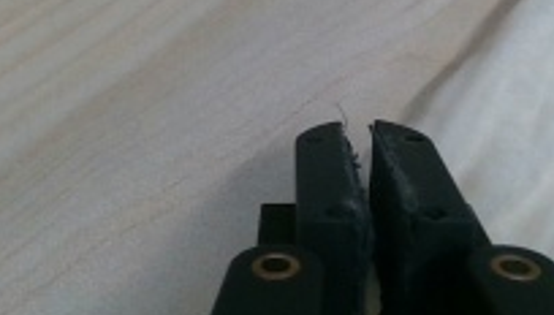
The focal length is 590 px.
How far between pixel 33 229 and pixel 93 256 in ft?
0.043

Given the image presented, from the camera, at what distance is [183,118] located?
0.122 metres

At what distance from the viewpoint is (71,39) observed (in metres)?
0.130

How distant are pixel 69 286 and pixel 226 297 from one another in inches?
2.21

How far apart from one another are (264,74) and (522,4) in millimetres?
60

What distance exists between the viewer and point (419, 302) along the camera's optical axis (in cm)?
7.7

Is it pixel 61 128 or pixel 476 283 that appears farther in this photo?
pixel 61 128

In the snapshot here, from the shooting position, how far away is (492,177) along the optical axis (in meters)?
0.115

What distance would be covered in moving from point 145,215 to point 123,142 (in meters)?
0.016

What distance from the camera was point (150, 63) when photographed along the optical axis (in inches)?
5.00

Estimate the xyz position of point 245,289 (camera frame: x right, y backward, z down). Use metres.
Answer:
(-0.003, -0.069, 0.015)

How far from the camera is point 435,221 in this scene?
74 mm

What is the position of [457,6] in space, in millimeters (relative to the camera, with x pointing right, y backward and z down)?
(40, -128, -34)

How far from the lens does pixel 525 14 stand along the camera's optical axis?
12.7cm

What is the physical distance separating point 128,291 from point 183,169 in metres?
0.025

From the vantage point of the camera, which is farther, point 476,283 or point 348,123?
point 348,123

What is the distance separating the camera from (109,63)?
127mm

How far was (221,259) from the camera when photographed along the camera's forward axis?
0.113 meters

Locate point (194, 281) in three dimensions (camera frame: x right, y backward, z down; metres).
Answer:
(-0.015, -0.112, 0.023)

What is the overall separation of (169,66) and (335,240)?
0.066 m
